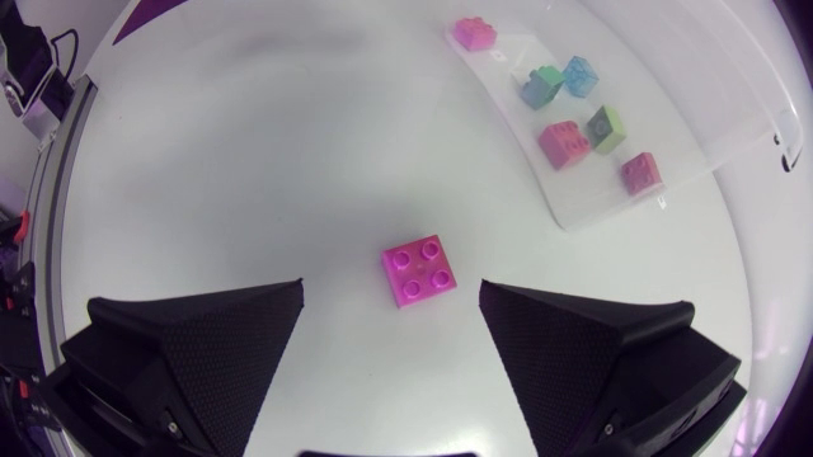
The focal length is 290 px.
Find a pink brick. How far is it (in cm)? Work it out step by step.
Position in the image: (421, 271)
Opposite edges: (389, 280), (448, 260)
Span in the image = √((448 − 389)² + (280 − 260)²) = 62 px
Real span ≈ 3.3 cm
Distance = focal length × real span / span in the image = 290 × 3.3 / 62 = 15.4 cm
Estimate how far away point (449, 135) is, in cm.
20.6
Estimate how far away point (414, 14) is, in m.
0.27
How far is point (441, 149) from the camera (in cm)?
20.1
